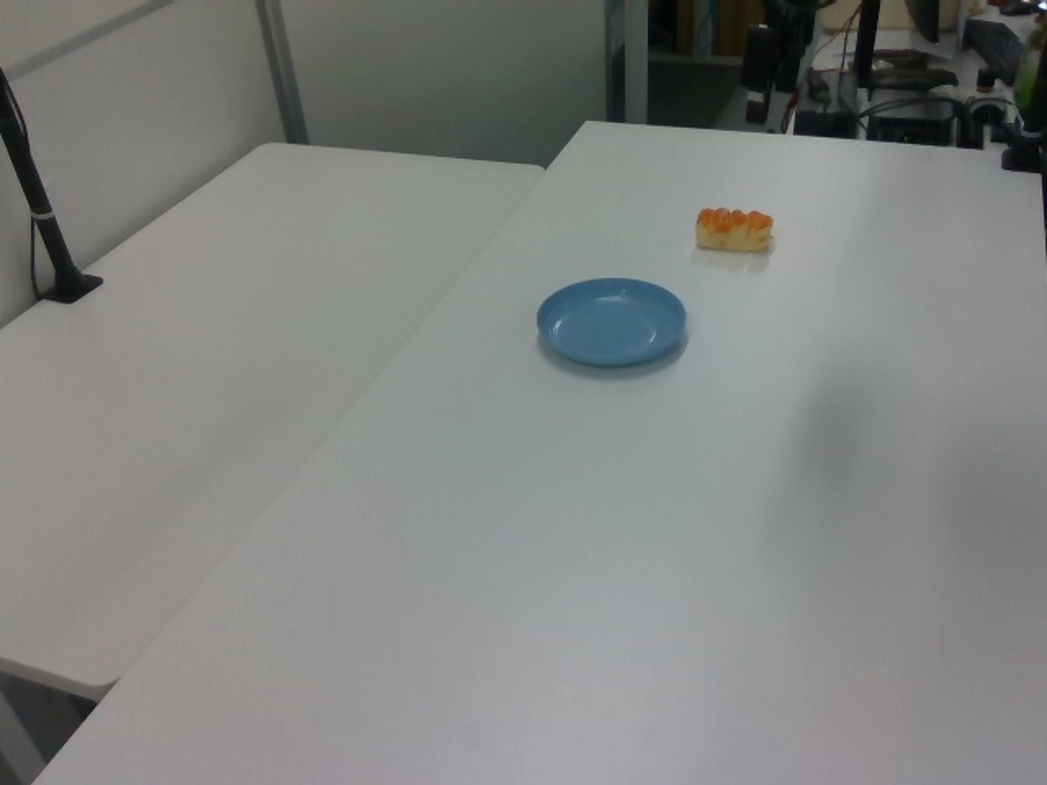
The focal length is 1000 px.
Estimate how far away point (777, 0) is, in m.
0.97
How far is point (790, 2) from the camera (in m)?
0.97
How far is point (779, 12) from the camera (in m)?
0.98
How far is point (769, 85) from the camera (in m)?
1.00
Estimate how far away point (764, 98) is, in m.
1.02
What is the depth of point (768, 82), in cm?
100.4
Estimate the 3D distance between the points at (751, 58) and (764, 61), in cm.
1.4
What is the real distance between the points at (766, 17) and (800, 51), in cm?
9.7
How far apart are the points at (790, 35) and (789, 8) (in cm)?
3.1
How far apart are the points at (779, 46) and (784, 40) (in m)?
0.008
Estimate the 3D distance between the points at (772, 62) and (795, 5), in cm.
5.7
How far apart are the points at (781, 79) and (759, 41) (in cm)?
13.7
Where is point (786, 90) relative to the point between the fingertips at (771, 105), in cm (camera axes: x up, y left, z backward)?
2.4, -2.3, -2.8
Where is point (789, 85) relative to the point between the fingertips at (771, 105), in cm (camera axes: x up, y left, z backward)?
2.8, -2.5, -2.3
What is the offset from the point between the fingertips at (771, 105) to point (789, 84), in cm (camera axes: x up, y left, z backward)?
3.0, -2.5, -2.2
